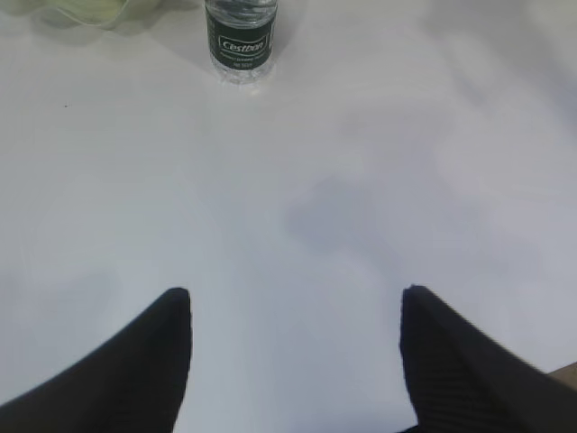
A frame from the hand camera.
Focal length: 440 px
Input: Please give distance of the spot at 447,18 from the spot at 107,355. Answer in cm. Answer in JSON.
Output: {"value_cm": 50.9}
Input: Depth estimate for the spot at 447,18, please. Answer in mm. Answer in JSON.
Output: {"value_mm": 489}
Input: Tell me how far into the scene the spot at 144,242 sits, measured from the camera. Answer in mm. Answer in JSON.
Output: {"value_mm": 370}
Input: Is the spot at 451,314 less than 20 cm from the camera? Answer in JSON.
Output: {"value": true}
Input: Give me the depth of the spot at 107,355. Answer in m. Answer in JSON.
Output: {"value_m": 0.084}
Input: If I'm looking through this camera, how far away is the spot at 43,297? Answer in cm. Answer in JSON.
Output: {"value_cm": 34.7}
